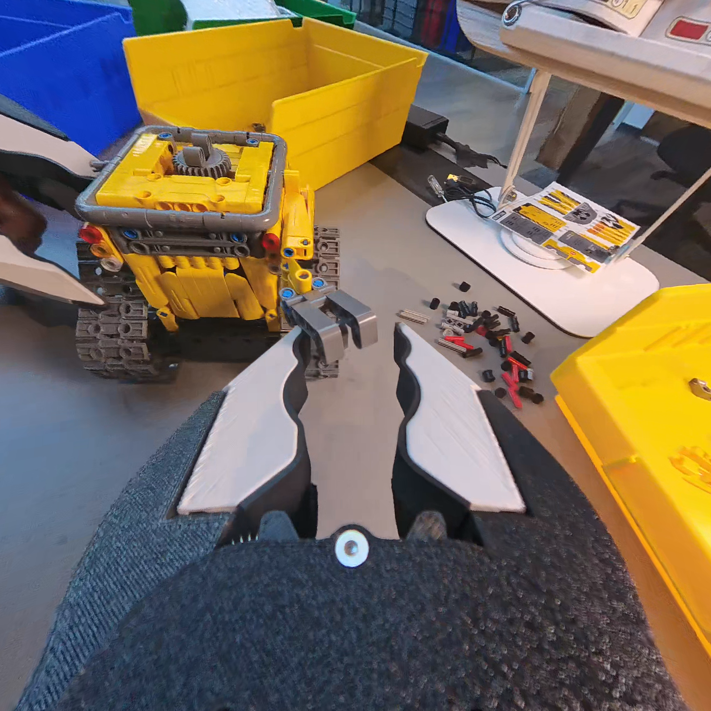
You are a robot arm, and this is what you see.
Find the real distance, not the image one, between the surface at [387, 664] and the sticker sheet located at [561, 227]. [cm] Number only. 43.9
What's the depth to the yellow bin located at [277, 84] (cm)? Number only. 44.9
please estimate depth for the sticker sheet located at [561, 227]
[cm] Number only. 35.3
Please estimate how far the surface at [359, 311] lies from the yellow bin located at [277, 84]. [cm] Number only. 52.9
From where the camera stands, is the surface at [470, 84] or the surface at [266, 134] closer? surface at [266, 134]
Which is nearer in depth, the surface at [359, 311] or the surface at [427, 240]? surface at [359, 311]
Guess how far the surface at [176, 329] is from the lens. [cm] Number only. 18.7
